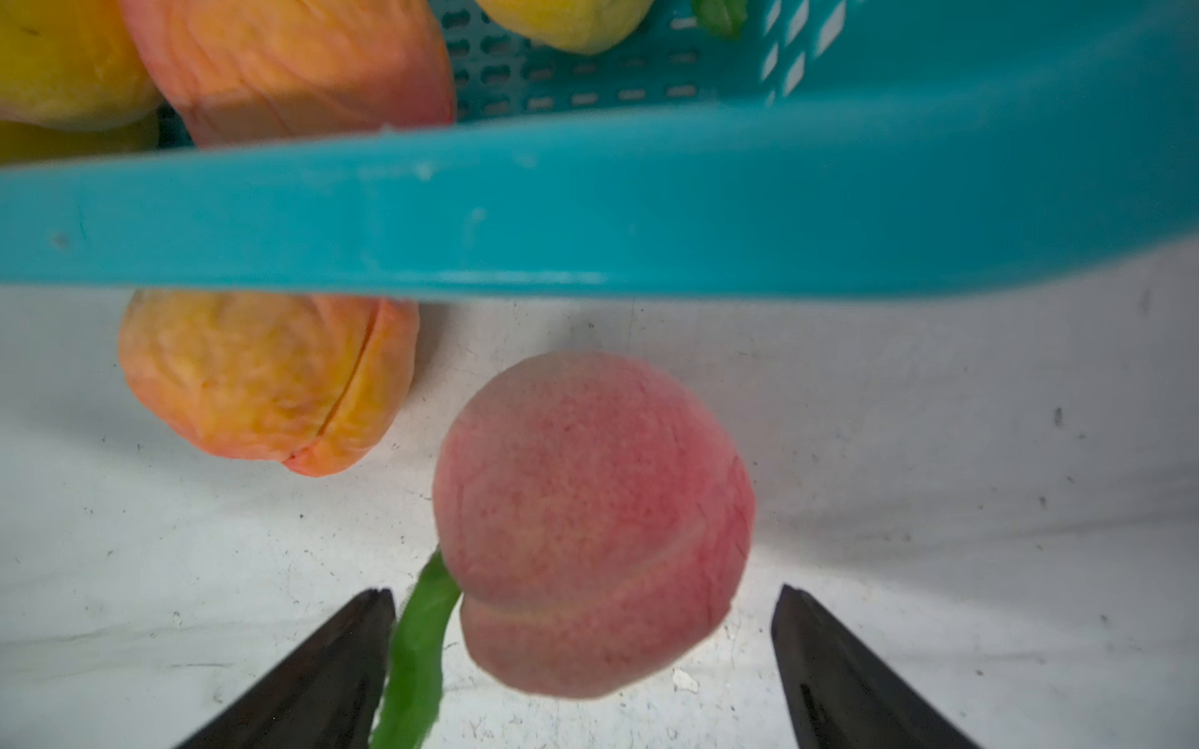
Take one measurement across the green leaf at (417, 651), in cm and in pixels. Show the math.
True size ≈ 1.1 cm
Edge pixels: (390, 646), (441, 657)
Size in pixels = √((441 − 390)² + (657 − 646)²) = 52 px
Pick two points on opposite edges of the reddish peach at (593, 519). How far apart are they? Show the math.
True size ≈ 6.4 cm
Edge pixels: (444, 557), (749, 481)
Size in pixels = √((749 − 444)² + (557 − 481)²) = 314 px
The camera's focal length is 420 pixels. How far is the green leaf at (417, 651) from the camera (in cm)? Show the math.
Distance = focal length × true size / size in pixels = 420 × 1.1 / 52 = 8.9 cm
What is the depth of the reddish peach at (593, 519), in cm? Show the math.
Distance = focal length × true size / size in pixels = 420 × 6.4 / 314 = 8.6 cm
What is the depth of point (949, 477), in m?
0.12
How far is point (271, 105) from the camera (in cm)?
9.3
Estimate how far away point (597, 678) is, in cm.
8.0
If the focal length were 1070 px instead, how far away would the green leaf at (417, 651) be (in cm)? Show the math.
Distance = focal length × true size / size in pixels = 1070 × 1.1 / 52 = 22.6 cm
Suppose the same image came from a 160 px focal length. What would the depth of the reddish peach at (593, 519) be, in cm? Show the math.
Distance = focal length × true size / size in pixels = 160 × 6.4 / 314 = 3.3 cm
